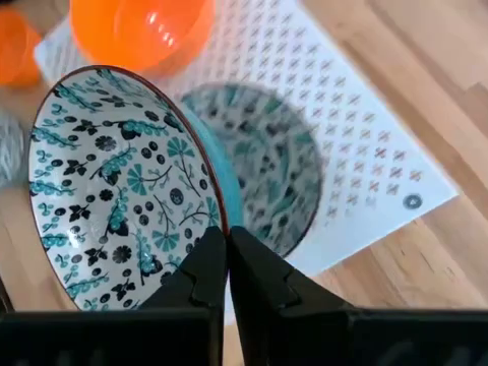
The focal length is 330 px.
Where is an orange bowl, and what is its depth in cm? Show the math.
Position in the image: (144, 36)
Opposite edges: (75, 38), (206, 38)
Size in the image = 206 - 75 = 131 px
Actual size ≈ 10.7 cm
Distance = focal length × actual size / size in the image = 330 × 10.7 / 131 = 27.0 cm
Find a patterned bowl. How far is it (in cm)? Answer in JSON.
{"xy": [126, 197], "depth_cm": 18.1}
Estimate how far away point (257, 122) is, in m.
0.245
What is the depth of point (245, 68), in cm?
25.8
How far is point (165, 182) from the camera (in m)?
0.169
